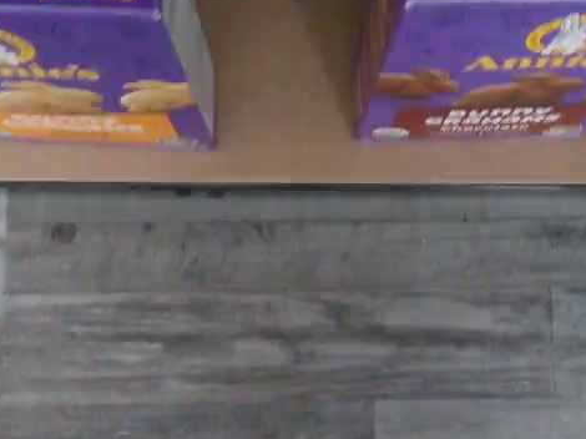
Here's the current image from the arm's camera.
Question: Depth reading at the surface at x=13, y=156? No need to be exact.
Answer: 18 inches

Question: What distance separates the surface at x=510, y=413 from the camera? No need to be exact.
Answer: 20 inches

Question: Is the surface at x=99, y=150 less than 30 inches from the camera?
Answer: yes

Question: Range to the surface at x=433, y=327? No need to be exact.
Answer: 20 inches

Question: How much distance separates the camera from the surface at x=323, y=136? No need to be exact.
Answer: 18 inches

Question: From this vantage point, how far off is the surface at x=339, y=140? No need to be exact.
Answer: 18 inches

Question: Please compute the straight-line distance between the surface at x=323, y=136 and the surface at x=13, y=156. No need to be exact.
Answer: 7 inches

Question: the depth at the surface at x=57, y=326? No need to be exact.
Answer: 20 inches

